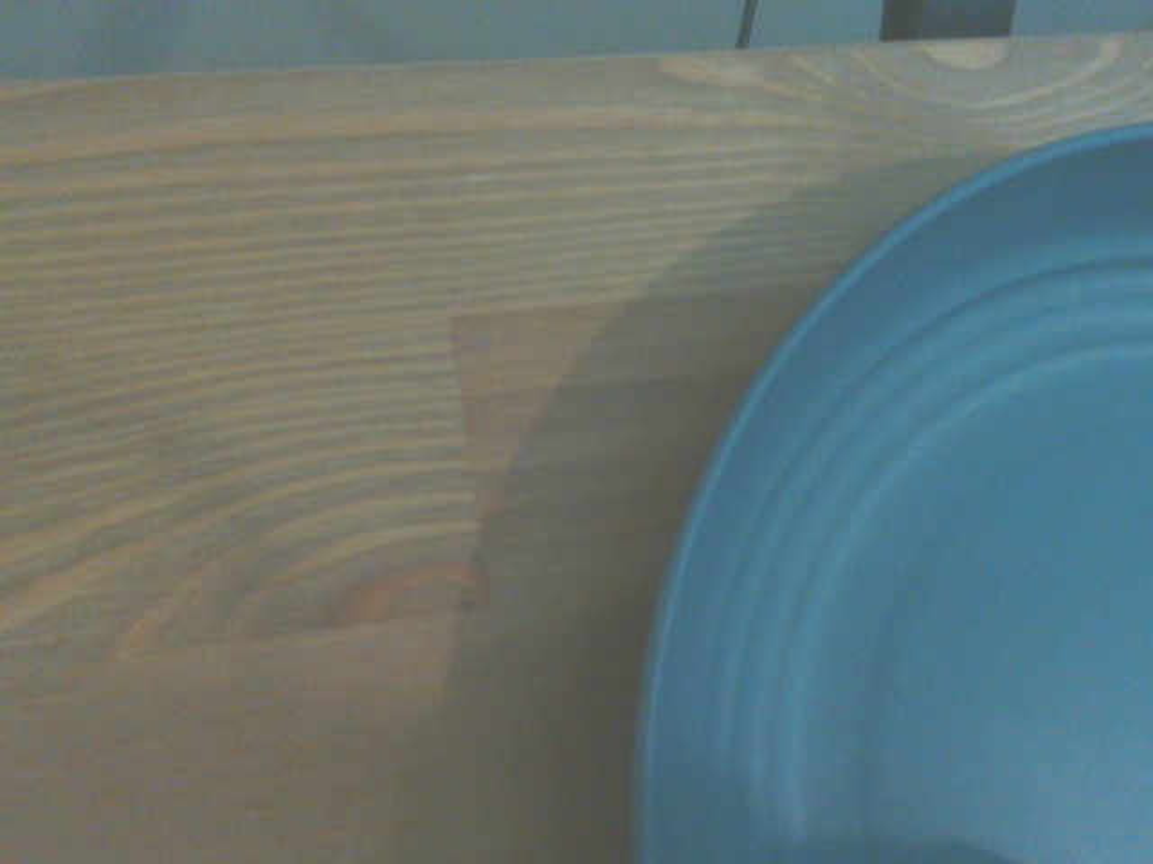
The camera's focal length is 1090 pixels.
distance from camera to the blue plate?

The blue plate sits about 0.162 m away.

